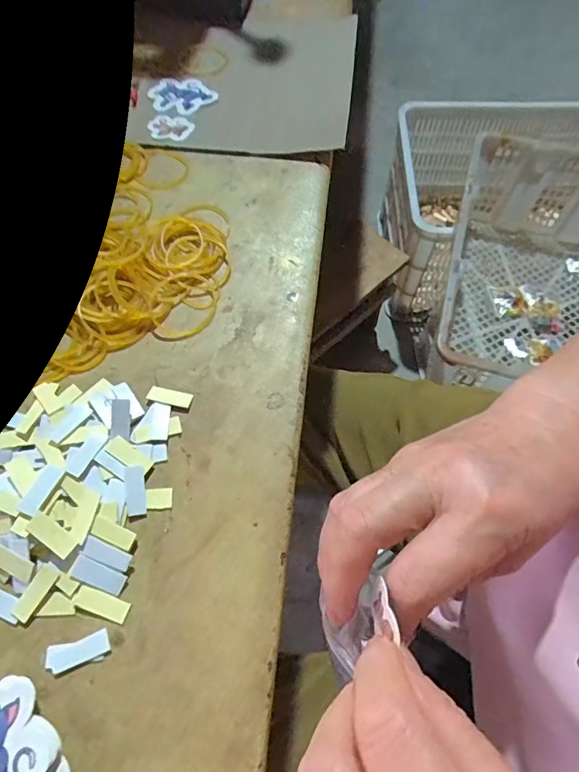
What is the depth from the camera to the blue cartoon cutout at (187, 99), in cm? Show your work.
Edge pixels: (148, 98), (218, 95)
Real size across the view ≈ 6.4 cm
Size in pixels = √((218 − 148)² + (98 − 95)²) = 70 px
Focal length ≈ 460 px
Distance from the camera = focal length × real size / size in pixels = 460 × 6.4 / 70 = 42.1 cm
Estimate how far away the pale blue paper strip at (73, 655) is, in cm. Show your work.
Edge pixels: (44, 664), (110, 642)
Real size across the view ≈ 3.4 cm
Size in pixels = √((110 − 44)² + (664 − 642)²) = 70 px
Distance from the camera = focal length × real size / size in pixels = 460 × 3.4 / 70 = 22.3 cm
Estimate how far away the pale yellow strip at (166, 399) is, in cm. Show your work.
Edge pixels: (147, 393), (191, 403)
Real size across the view ≈ 2.9 cm
Size in pixels = √((191 − 147)² + (403 − 393)²) = 45 px
Distance from the camera = focal length × real size / size in pixels = 460 × 2.9 / 45 = 29.6 cm
